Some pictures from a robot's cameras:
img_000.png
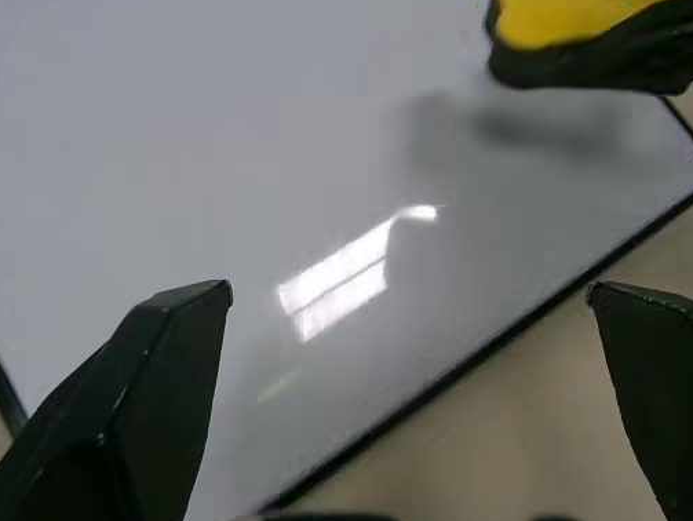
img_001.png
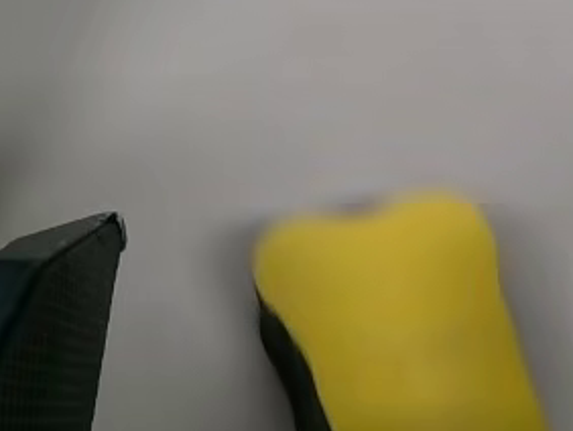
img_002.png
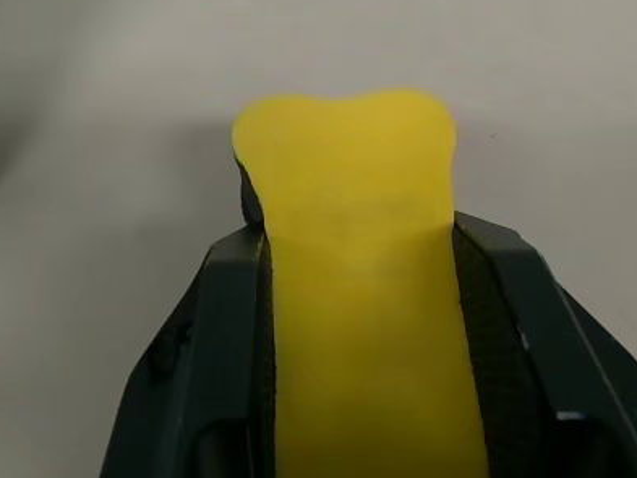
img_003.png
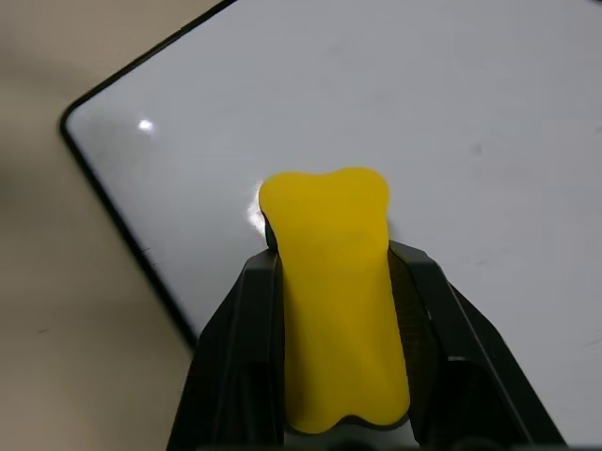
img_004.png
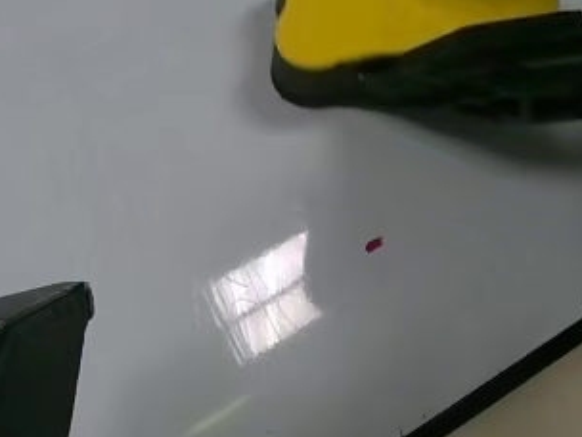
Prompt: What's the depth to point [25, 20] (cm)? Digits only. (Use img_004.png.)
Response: 17.4

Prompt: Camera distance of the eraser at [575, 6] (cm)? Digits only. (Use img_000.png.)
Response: 14.5

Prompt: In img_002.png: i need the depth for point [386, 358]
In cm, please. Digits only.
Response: 8.3

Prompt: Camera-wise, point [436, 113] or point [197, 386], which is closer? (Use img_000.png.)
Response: point [197, 386]

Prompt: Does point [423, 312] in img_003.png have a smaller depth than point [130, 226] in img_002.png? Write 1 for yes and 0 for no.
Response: 1

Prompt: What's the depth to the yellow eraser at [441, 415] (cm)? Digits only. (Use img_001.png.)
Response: 12.6

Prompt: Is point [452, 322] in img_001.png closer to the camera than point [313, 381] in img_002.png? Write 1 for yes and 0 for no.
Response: 0

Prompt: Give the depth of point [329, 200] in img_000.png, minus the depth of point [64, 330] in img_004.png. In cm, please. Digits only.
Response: 7.9

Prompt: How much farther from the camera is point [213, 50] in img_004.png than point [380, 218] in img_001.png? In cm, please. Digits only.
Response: 4.3

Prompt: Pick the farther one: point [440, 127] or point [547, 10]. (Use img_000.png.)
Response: point [440, 127]

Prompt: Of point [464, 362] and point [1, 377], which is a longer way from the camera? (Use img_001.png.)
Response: point [464, 362]

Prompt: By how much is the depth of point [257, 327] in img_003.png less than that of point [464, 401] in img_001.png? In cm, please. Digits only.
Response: 6.2

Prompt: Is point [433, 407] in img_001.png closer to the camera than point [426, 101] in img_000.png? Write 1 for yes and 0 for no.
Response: 1

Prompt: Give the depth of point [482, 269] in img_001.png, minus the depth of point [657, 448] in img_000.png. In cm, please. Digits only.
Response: 5.8

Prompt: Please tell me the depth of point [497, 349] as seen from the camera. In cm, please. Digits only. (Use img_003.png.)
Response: 6.3

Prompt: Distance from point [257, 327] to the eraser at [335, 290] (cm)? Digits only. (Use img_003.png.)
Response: 2.8

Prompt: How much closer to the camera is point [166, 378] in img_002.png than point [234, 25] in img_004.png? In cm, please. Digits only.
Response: 12.4

